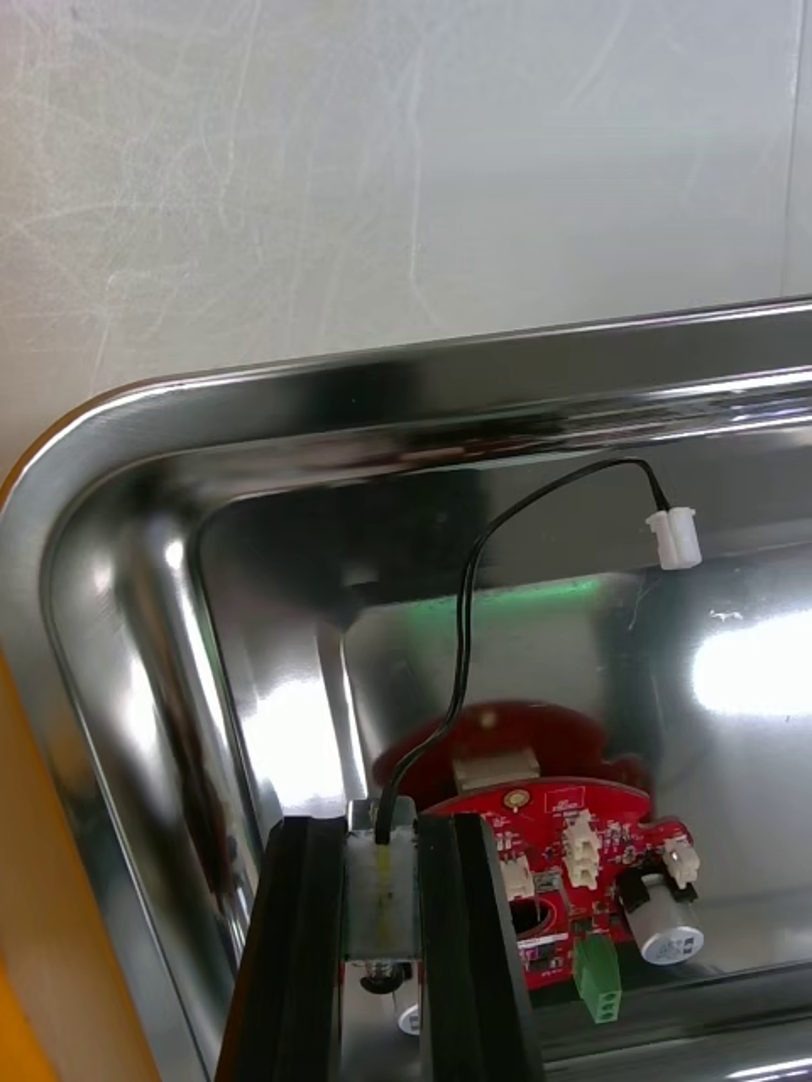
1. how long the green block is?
0.9 inches
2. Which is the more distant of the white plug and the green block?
the green block
